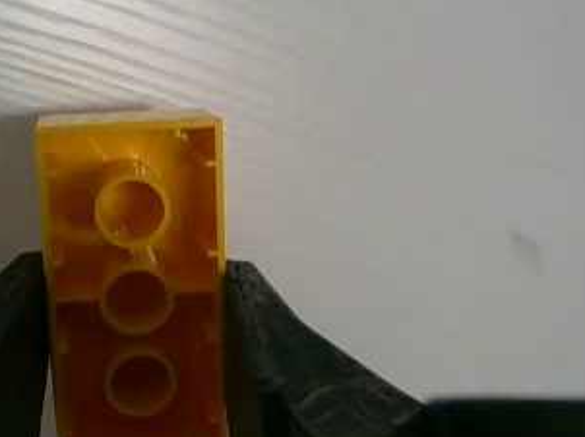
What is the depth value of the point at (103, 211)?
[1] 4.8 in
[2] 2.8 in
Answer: [1]
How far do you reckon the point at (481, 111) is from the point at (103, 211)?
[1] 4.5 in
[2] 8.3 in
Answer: [1]
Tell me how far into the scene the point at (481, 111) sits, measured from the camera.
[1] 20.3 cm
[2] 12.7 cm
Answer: [1]
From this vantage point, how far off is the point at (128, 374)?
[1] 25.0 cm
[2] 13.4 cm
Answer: [2]
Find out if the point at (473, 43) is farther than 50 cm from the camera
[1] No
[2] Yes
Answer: [1]
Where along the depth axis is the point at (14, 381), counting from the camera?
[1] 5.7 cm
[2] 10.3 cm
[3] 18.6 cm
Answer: [2]
